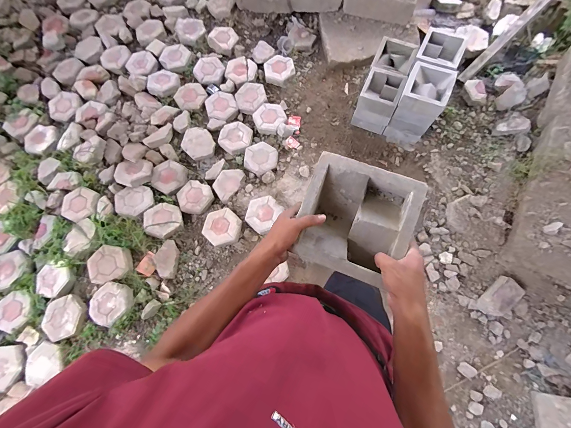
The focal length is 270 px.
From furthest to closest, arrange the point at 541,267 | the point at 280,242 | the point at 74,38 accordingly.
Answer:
the point at 74,38, the point at 541,267, the point at 280,242

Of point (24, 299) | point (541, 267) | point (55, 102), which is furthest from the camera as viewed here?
point (55, 102)

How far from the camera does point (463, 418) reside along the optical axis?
4.083 ft

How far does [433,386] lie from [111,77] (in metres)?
2.35

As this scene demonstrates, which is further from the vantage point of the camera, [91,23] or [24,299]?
[91,23]

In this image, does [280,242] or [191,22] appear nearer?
[280,242]

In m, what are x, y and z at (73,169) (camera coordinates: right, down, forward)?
(-1.244, -0.260, 1.559)

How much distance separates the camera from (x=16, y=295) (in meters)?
1.36

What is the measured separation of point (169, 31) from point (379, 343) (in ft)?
7.98

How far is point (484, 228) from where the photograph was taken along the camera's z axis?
1382 mm

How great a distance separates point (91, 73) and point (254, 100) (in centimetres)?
119.0

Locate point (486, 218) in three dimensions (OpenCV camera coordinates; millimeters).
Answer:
(1043, 22, 1377)

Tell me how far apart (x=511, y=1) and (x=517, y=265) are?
1.78 metres

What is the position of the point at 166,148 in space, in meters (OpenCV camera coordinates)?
(-0.744, -0.408, 1.661)

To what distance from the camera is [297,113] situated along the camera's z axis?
1738 mm

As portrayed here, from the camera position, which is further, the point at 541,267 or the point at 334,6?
the point at 334,6

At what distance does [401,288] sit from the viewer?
40.9cm

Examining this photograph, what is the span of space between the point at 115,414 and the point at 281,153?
1.57m

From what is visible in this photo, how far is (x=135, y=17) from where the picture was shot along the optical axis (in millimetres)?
2013

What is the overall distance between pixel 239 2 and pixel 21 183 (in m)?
1.84

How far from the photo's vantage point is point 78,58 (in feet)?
6.31

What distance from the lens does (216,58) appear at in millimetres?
1875

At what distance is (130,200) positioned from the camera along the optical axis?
150.6 cm
